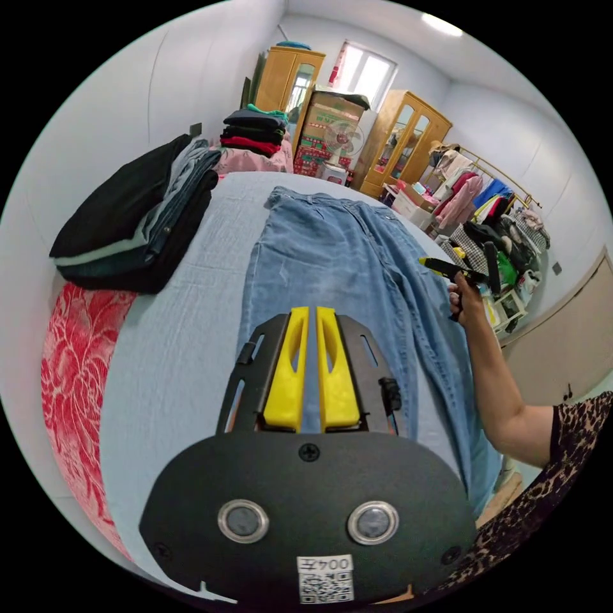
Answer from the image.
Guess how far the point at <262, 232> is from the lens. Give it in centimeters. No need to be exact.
I'd estimate 40 centimeters.

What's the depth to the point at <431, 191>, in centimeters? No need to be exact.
The camera is 196 centimeters from the point at <431, 191>.

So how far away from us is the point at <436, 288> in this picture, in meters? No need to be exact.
Depth: 0.47 meters.

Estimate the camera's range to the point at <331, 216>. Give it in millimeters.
Looks like 491 millimeters.

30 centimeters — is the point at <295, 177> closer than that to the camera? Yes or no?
No

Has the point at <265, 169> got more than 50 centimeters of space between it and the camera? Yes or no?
Yes

